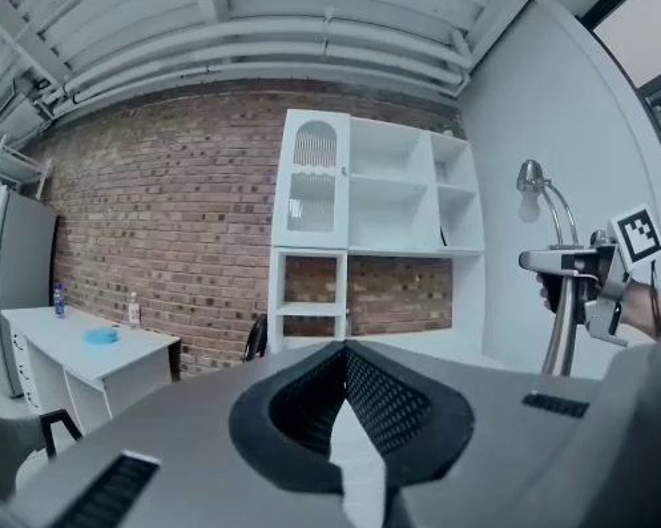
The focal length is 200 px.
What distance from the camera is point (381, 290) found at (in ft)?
3.618

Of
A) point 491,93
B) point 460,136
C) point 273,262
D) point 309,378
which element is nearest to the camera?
point 309,378

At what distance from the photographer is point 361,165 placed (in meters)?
1.030

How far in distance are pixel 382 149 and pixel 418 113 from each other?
629mm

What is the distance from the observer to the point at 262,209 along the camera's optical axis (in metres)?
1.062

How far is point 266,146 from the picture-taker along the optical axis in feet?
3.524

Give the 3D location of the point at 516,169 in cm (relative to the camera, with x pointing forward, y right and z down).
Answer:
(84.4, 111.8, -53.0)

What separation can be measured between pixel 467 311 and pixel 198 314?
1.457 metres

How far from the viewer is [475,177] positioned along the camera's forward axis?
84.9 centimetres

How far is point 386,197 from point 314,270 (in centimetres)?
55.3

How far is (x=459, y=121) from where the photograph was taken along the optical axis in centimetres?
122.0

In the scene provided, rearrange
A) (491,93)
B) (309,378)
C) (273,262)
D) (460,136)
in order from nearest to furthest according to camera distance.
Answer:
(309,378) → (273,262) → (491,93) → (460,136)

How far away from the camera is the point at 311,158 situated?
774 mm

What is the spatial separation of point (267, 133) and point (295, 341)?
1.225 meters

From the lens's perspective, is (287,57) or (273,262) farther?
(287,57)

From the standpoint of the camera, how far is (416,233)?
3.161ft

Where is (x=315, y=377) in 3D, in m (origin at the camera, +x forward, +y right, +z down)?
(0.084, -0.007, 0.050)

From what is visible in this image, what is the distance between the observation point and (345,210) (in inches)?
30.46

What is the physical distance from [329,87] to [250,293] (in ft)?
4.922

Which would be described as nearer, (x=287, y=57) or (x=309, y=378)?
(x=309, y=378)

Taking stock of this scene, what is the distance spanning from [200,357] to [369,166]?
4.719 feet

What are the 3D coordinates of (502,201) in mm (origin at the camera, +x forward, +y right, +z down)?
(990, 1089, -366)
